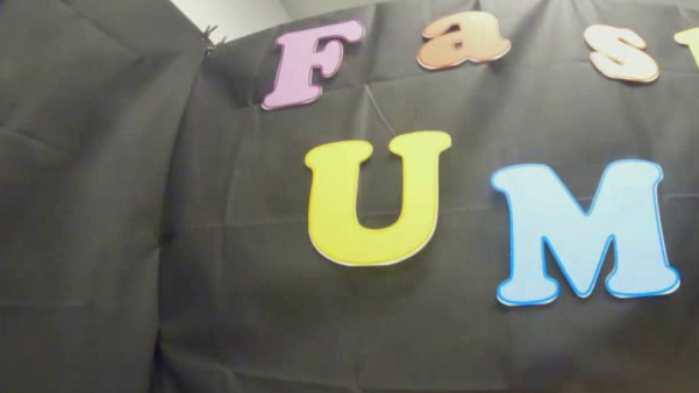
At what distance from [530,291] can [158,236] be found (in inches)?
44.37

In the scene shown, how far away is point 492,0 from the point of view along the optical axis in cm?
107.2

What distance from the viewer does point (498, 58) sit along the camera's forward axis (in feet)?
3.09

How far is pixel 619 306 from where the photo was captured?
0.56 meters

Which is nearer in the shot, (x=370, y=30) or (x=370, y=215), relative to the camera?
(x=370, y=215)

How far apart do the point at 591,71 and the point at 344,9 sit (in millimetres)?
935

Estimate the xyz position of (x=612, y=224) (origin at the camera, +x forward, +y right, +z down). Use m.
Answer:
(0.631, 0.539, 0.050)

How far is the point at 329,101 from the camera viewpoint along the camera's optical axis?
1.09 metres

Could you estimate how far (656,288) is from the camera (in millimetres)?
544

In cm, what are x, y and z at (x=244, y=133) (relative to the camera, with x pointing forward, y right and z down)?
(116.6, -34.5, -23.7)

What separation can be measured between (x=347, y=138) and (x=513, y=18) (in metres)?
0.70

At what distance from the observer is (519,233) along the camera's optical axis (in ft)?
2.31

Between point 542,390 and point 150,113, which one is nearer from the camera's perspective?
point 542,390

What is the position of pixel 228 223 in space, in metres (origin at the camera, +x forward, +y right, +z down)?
(1.034, -0.351, 0.075)

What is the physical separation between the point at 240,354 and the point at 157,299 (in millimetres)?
400

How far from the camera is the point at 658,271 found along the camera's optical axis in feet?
1.82

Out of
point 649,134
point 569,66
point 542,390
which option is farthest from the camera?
point 569,66

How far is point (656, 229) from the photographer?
586mm

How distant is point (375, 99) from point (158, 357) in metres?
1.09

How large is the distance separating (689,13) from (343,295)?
1.59m

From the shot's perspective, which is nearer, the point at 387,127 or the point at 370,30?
the point at 387,127

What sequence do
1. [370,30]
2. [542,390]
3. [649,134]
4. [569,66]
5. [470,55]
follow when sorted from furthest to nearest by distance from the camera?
[370,30] → [470,55] → [569,66] → [649,134] → [542,390]

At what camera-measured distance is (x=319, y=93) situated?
112.9cm
